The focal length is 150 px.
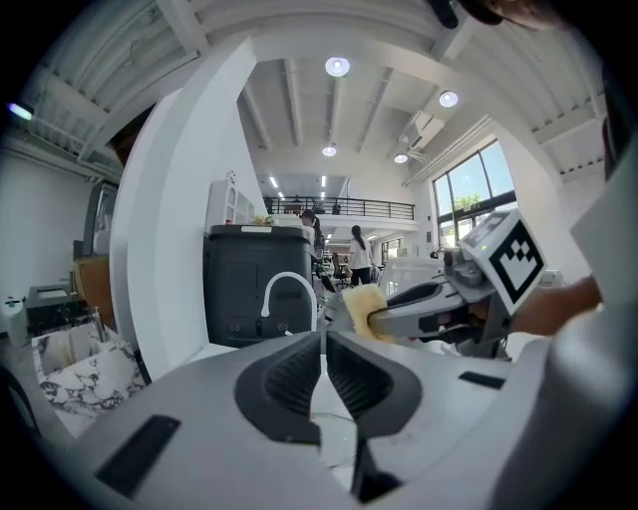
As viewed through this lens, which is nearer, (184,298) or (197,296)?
(184,298)

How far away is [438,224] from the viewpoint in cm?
472.6

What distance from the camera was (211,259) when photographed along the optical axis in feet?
2.110

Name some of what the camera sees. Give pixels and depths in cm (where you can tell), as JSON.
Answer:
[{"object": "lid", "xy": [338, 438]}, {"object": "sponge", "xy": [361, 304], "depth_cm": 15.9}]

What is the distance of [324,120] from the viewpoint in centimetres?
430.5

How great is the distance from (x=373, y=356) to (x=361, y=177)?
6811mm

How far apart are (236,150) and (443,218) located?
21.014ft

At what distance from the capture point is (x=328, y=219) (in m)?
6.008

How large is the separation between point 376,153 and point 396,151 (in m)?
0.945

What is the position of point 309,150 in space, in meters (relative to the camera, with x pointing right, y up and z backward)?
(-0.451, 4.327, -5.430)

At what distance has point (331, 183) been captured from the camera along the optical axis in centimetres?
602.4

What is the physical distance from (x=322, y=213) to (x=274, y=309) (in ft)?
19.344

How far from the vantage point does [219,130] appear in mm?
541

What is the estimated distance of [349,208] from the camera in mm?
6059

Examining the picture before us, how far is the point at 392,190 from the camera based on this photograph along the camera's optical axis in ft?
19.151

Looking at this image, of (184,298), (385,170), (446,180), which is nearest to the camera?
(184,298)

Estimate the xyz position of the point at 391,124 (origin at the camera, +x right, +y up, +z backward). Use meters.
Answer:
(2.455, 4.566, -3.893)

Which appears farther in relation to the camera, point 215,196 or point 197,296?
point 215,196
